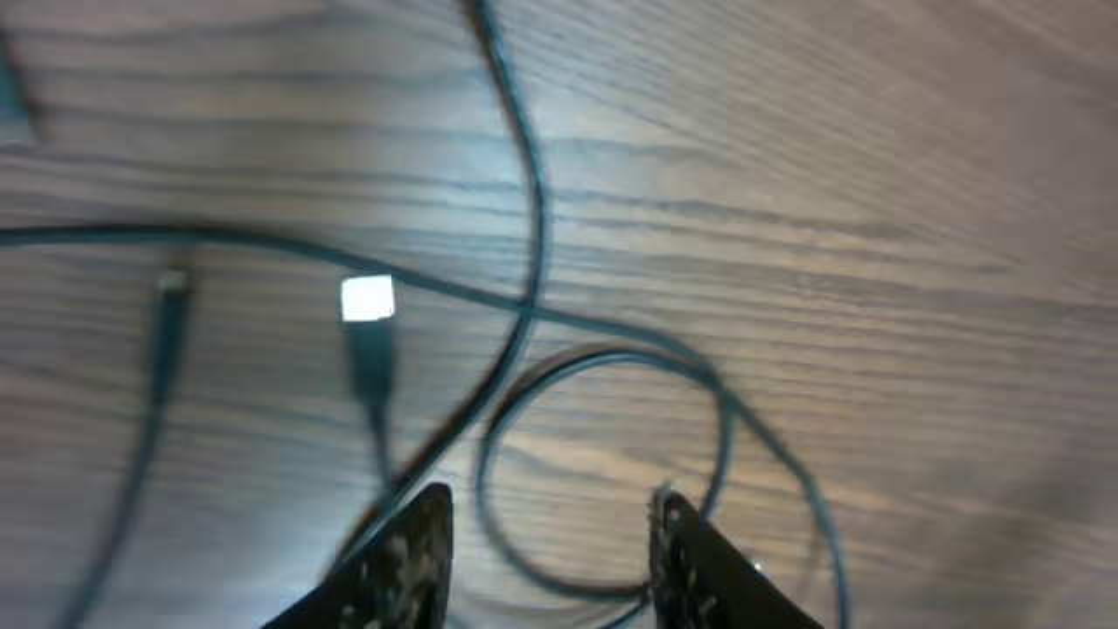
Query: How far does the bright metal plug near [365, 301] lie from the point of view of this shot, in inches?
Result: 7.2in
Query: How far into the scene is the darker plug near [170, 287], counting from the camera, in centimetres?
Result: 16.7cm
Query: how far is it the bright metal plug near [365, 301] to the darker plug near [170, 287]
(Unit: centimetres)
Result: 5.5cm
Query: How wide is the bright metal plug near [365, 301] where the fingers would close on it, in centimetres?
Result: 1.6cm
